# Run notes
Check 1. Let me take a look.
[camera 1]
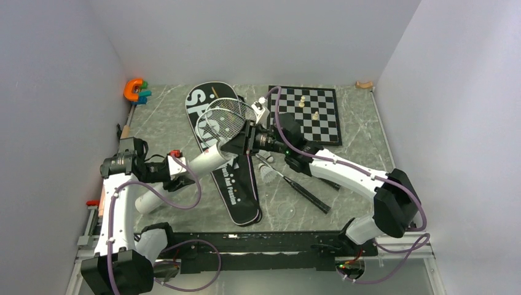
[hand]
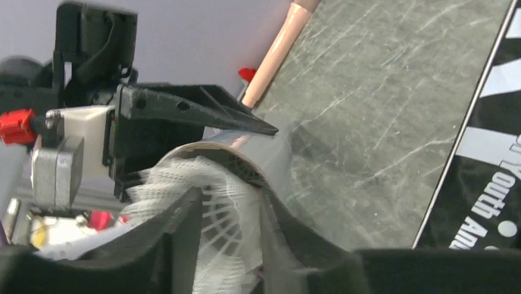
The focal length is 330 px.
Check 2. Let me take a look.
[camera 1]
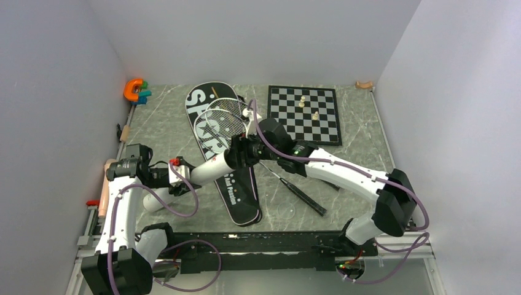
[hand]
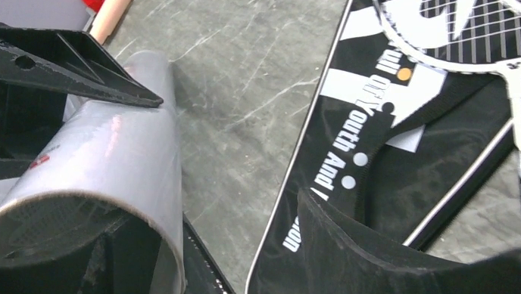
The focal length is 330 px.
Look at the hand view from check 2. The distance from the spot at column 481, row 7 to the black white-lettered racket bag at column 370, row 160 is 15.6 cm.
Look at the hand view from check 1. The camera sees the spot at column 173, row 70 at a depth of 61.4 cm.
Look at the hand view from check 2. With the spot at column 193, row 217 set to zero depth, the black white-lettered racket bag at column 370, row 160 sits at -11.4 cm.
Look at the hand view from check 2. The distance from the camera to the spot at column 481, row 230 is 27.2 cm.
